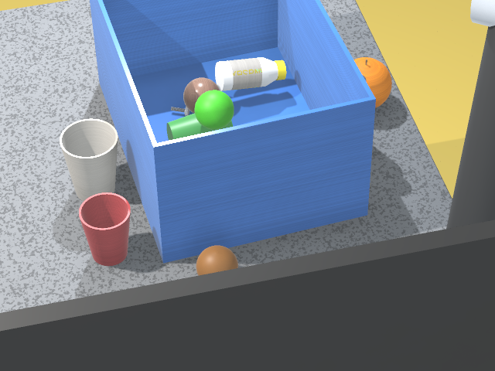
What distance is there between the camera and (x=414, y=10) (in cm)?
362.1

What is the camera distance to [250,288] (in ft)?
3.907

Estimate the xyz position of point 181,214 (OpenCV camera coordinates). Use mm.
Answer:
(-88, 39, 1817)

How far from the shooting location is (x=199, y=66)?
216.4cm

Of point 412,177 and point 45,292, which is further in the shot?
point 412,177

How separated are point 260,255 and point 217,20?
1.421 ft

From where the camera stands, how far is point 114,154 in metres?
1.906

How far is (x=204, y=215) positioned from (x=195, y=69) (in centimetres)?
39.9

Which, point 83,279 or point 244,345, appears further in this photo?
point 83,279

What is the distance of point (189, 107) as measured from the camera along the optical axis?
2.051 meters

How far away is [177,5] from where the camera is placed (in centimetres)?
207.8

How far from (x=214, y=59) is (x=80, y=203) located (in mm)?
367

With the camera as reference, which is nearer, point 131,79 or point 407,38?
point 131,79

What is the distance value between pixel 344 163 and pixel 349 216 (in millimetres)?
107

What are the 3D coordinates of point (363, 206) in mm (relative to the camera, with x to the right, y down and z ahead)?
(163, 30, 1917)

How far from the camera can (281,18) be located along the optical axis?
2136 millimetres

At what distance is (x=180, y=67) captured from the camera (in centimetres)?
216.3
